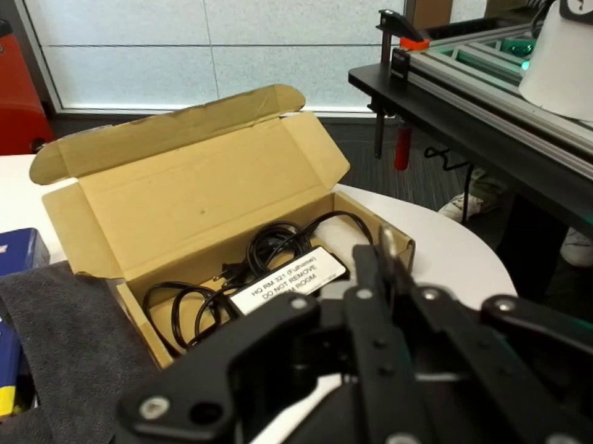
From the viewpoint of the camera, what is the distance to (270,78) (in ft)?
8.344

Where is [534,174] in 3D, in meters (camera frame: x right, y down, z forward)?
(0.235, -0.047, 0.453)

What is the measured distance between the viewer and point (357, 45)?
2383 millimetres

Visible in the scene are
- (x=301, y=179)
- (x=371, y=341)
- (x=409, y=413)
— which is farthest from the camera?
(x=301, y=179)

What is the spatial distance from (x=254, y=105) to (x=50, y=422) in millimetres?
386

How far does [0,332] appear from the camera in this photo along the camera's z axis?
1.234 feet

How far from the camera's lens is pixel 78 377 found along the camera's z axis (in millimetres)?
330

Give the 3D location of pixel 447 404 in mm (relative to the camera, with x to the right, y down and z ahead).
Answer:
(29, 36, 89)

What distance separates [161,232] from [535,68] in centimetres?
43.3

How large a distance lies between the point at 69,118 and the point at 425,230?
9.228ft

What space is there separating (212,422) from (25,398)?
32.7 cm

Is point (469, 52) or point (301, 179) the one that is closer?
point (301, 179)

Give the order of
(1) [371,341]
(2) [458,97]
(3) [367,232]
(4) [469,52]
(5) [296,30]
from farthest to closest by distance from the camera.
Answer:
(5) [296,30], (4) [469,52], (2) [458,97], (3) [367,232], (1) [371,341]

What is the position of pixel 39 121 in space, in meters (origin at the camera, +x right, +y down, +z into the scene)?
(-1.368, -0.537, 2.386)

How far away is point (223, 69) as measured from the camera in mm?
2528

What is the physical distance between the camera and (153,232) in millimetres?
452

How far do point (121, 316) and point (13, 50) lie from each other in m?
2.326

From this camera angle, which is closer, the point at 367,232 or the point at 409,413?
the point at 409,413

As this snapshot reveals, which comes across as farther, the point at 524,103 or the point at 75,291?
the point at 524,103

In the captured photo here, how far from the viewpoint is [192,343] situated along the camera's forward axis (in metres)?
0.377

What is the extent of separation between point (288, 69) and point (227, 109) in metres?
2.106

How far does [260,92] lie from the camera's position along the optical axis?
54.7 centimetres

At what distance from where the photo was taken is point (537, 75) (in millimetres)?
487
